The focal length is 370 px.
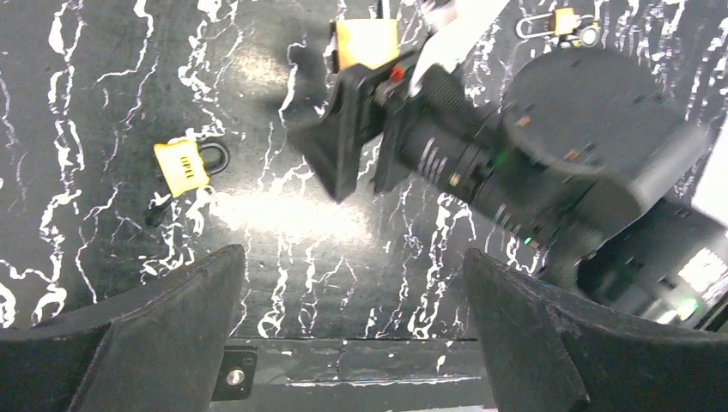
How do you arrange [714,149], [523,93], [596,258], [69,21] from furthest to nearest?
[714,149] > [69,21] > [596,258] > [523,93]

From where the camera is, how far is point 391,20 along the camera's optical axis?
1.263 feet

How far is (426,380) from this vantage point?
557 mm

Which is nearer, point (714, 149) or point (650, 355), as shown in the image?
point (650, 355)

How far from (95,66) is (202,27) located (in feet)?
0.322

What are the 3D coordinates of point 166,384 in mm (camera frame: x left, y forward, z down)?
(47, 90, 43)

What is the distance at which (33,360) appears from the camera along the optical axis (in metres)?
0.053

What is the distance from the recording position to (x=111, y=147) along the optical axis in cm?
34.1

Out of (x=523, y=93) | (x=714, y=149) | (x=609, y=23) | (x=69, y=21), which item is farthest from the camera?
(x=714, y=149)

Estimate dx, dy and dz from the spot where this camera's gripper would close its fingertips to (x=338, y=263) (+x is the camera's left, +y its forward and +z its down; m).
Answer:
(0.020, 0.307, 0.048)

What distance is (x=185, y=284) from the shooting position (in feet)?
0.328

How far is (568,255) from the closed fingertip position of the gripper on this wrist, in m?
0.111

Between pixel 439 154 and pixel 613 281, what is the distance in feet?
0.364

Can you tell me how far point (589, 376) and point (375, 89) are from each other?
0.178 meters

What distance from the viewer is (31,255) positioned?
342 millimetres

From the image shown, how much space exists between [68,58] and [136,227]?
0.521 ft

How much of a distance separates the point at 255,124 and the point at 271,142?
0.080 ft

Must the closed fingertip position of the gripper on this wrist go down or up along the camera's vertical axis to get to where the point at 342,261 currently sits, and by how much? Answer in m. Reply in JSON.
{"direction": "down", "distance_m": 0.046}

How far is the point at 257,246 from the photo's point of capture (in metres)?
0.415

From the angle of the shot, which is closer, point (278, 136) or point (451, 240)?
point (278, 136)

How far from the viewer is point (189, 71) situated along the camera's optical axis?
0.347 meters

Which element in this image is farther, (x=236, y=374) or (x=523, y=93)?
(x=236, y=374)

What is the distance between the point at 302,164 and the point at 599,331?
1.197ft

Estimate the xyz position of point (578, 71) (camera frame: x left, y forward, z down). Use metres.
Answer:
(-0.086, 0.143, -0.054)

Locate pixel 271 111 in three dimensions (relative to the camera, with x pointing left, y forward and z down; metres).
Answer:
(0.088, 0.383, -0.102)

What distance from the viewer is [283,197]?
411mm

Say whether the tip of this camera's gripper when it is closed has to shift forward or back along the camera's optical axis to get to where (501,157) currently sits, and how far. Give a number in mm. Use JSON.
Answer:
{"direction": "forward", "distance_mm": 38}
